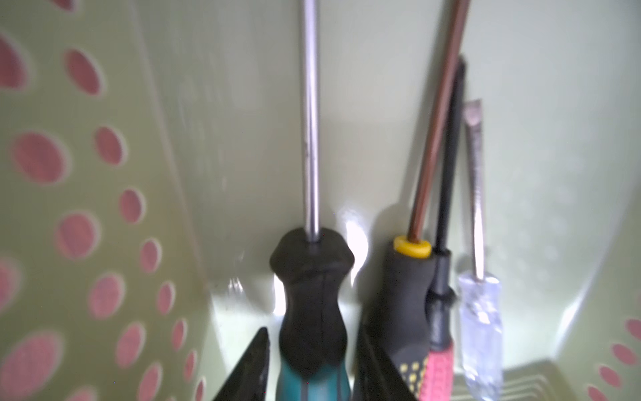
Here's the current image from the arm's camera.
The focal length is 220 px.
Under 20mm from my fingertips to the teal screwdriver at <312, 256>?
no
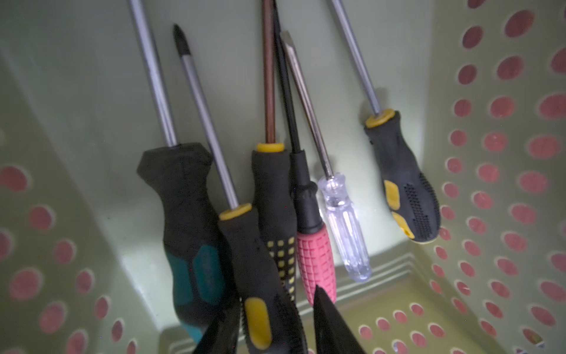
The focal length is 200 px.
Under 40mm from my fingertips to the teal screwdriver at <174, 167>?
no
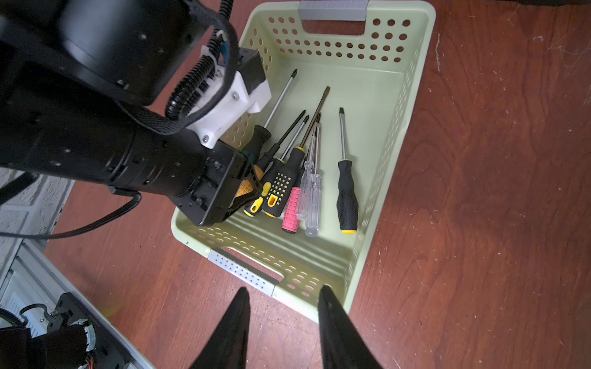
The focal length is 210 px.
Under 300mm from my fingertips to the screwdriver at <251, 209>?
yes
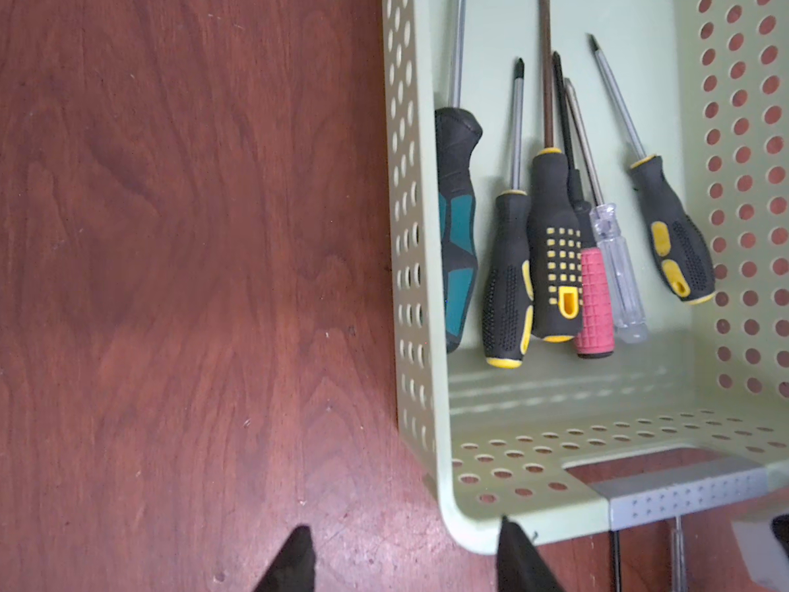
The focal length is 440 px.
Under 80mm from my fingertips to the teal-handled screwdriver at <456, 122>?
no
